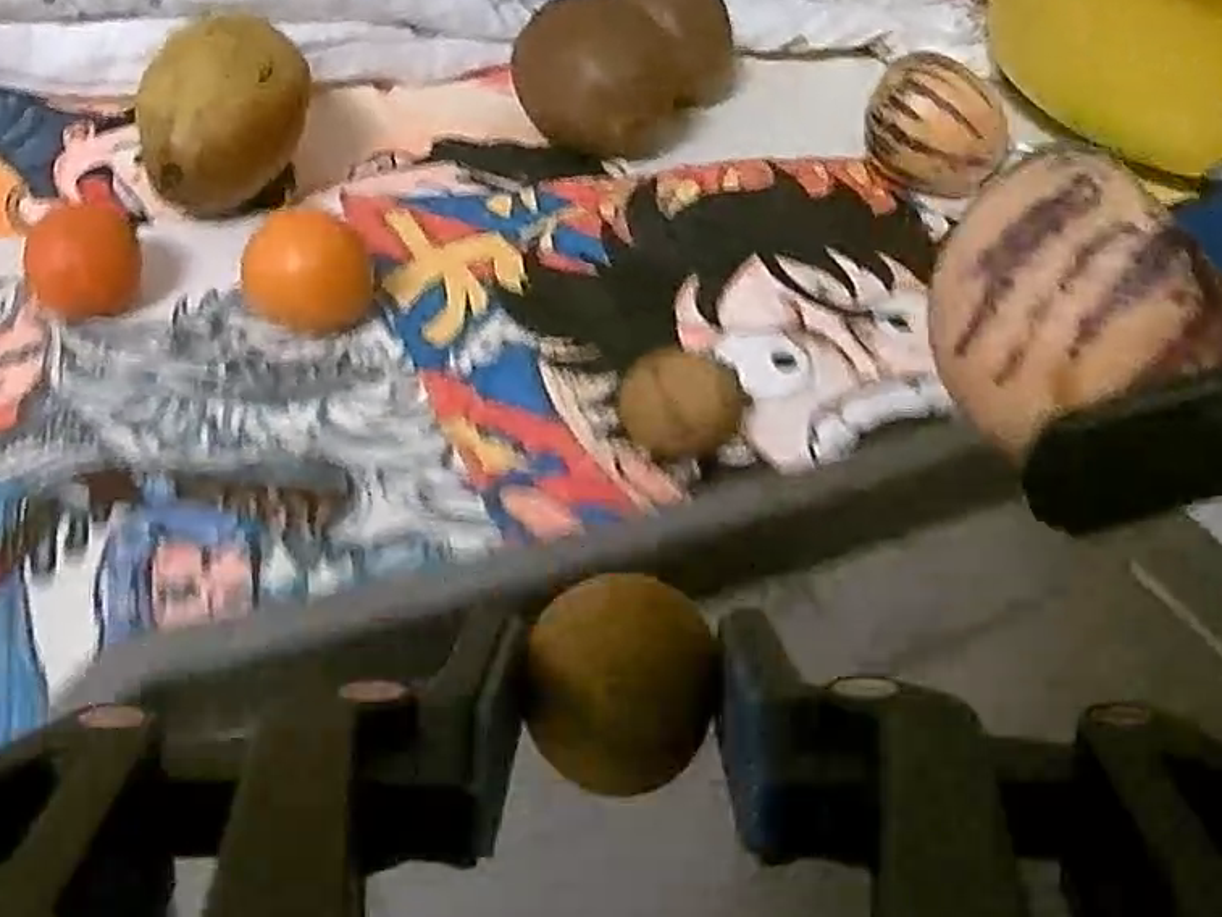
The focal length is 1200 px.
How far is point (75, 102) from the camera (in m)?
0.378
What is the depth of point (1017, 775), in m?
0.094
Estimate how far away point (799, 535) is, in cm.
27.0
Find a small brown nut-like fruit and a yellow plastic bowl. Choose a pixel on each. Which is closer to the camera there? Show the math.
Small brown nut-like fruit: pixel (680, 402), depth ≈ 28.6 cm
Yellow plastic bowl: pixel (1140, 47), depth ≈ 43.3 cm
Compare the depths: 28.6 < 43.3
Closer to the camera: small brown nut-like fruit
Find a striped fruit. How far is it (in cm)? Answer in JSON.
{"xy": [938, 123], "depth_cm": 41.1}
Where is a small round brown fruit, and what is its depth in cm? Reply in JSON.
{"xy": [619, 685], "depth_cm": 14.3}
